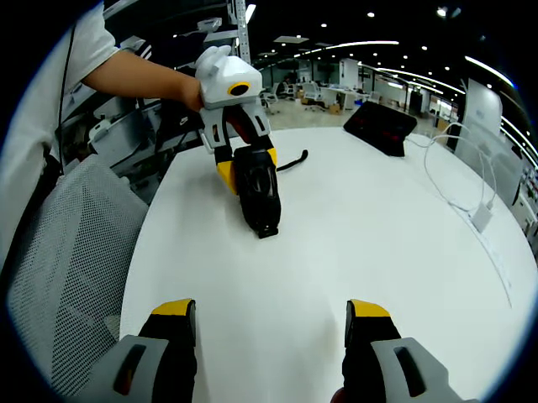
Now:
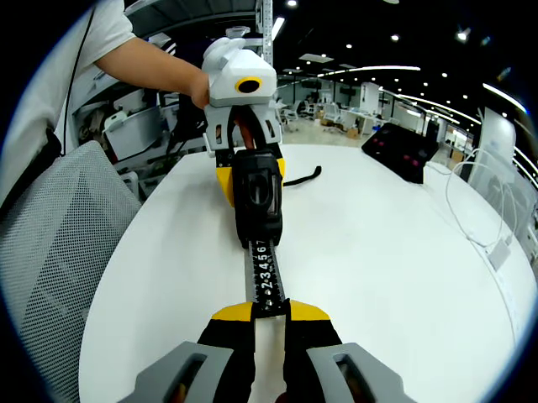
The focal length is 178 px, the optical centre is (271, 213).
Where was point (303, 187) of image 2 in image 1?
[294, 170]
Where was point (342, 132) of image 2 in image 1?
[324, 109]
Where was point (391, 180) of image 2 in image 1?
[373, 155]
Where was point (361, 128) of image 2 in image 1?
[343, 103]
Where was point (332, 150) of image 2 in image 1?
[316, 132]
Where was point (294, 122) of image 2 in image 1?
[275, 105]
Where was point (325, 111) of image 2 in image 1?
[305, 90]
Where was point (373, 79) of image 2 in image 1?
[351, 55]
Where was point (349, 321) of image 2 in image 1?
[346, 275]
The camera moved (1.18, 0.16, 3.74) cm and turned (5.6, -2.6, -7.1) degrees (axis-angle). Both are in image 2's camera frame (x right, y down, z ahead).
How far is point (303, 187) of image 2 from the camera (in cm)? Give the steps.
Same point in image 1: (294, 170)
Lens distortion: small
Corrected for the turn = (294, 170) rotated by (-5.6, 2.6, 7.1) degrees = (306, 191)
Shift in y = 191 - 187 = 4 px, too small to triangulate
Estimated depth ≈ 28.5 cm
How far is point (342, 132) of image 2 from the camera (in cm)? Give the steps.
Same point in image 1: (324, 109)
Lens distortion: too large to triangulate
Estimated depth ≈ 386.5 cm
